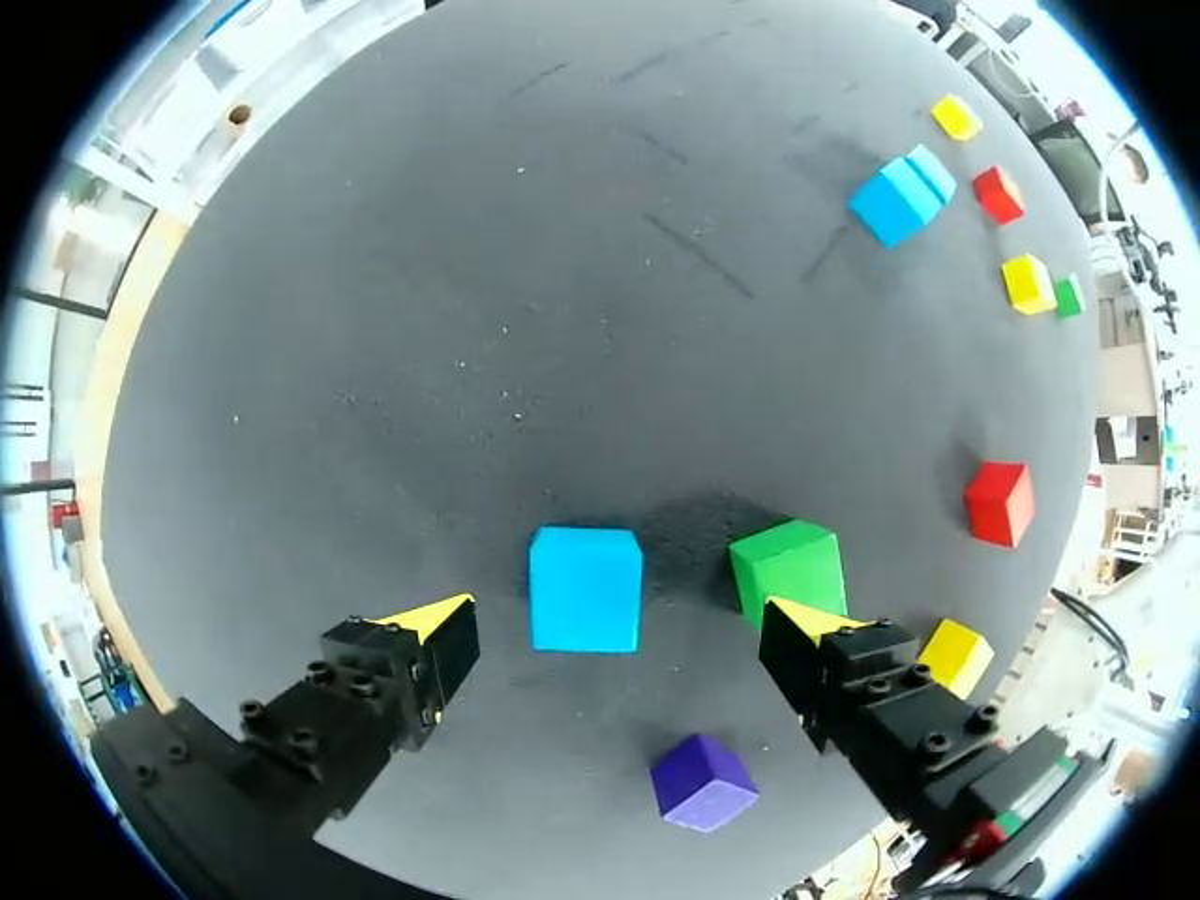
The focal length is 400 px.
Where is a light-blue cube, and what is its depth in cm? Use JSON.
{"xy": [585, 570], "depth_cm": 10.3}
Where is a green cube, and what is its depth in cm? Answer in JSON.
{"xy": [790, 561], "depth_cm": 10.6}
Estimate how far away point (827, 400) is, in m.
0.136
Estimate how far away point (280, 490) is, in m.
0.121
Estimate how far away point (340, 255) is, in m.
0.122
